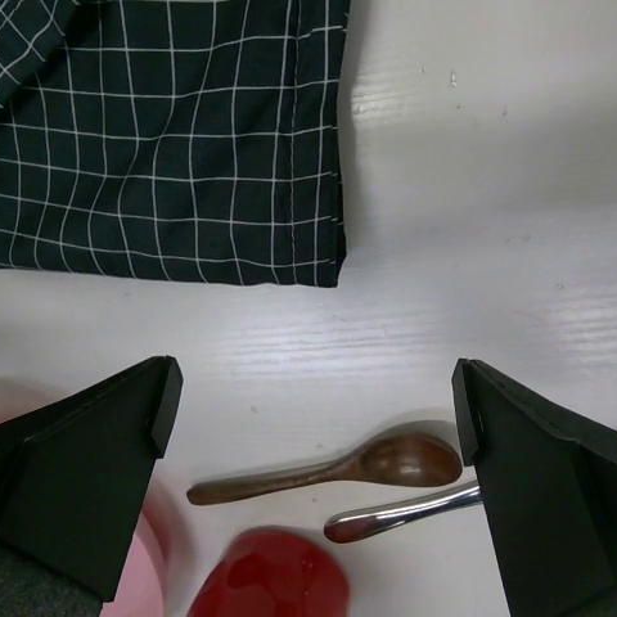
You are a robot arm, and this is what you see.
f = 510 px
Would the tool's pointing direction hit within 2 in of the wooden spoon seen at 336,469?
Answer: no
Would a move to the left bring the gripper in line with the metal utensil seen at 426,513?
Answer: no
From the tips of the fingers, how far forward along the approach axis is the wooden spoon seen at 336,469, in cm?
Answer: 1.9 cm
